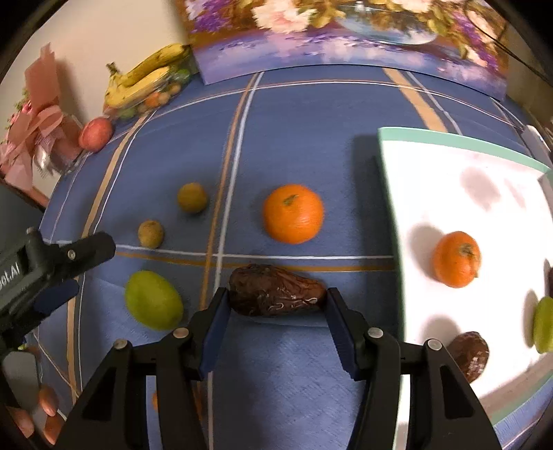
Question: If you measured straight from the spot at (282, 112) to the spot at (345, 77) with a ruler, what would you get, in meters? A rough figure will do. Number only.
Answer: 0.12

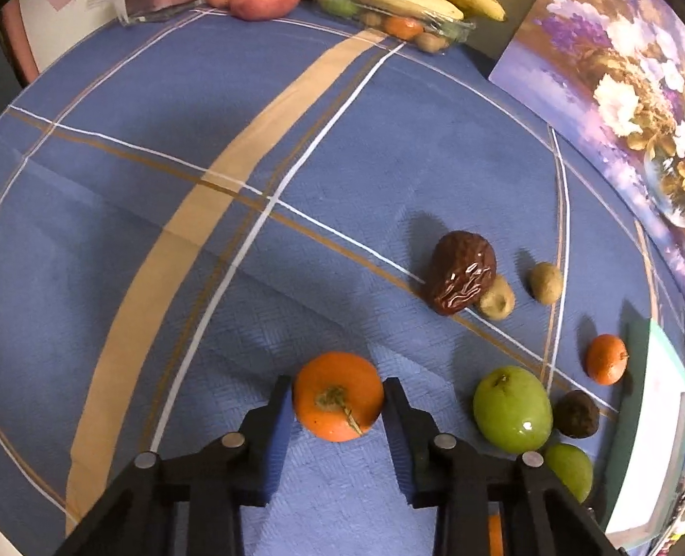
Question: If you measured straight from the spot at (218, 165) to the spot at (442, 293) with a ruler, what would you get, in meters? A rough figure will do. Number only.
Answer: 0.14

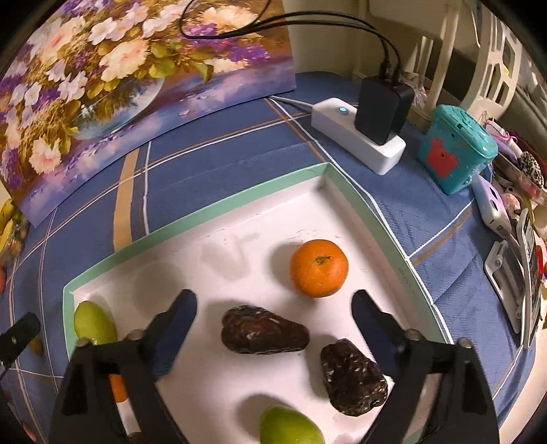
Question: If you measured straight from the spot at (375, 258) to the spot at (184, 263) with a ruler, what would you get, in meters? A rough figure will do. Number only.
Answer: 0.15

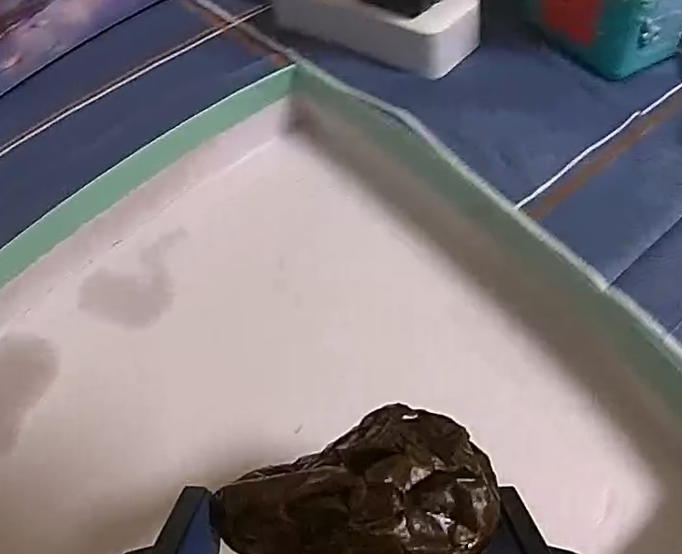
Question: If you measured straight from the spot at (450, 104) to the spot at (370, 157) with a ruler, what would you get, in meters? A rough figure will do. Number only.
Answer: 0.06

